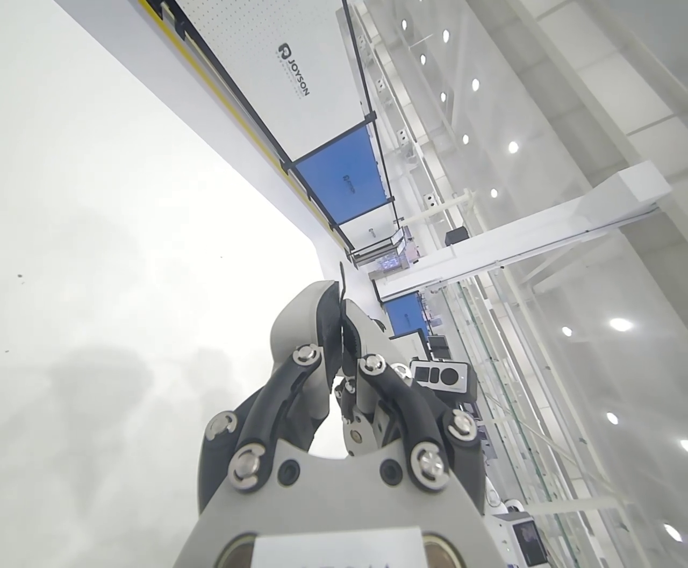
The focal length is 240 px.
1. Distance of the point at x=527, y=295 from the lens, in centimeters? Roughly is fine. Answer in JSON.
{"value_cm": 392}
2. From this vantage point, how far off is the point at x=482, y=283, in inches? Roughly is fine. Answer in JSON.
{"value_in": 179}
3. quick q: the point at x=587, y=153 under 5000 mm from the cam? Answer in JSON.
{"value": true}
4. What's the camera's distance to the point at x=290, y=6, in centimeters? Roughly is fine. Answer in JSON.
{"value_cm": 131}
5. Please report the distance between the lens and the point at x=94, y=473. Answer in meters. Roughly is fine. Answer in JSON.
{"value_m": 0.16}
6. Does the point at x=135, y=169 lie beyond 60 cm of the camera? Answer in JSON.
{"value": false}
